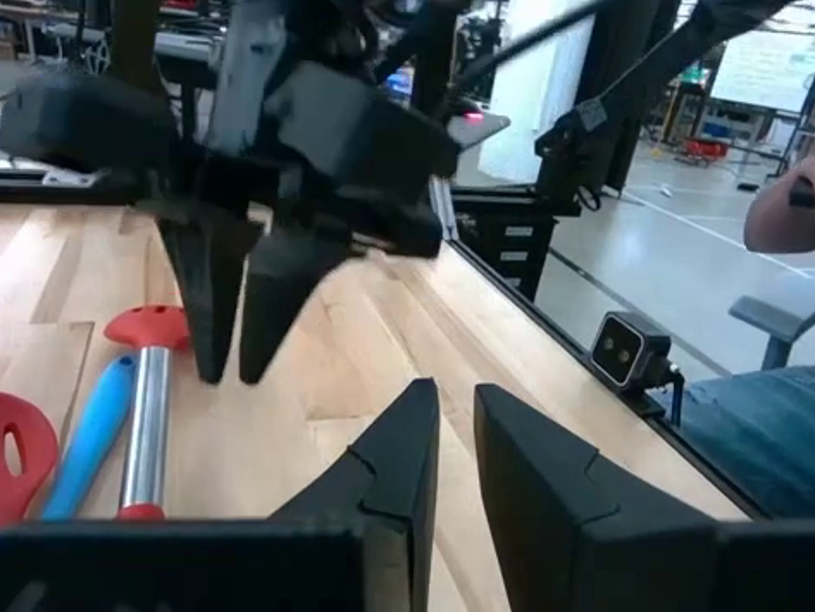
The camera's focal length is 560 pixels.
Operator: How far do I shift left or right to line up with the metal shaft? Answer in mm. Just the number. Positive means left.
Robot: +134
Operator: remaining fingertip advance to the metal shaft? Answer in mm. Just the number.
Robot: 121
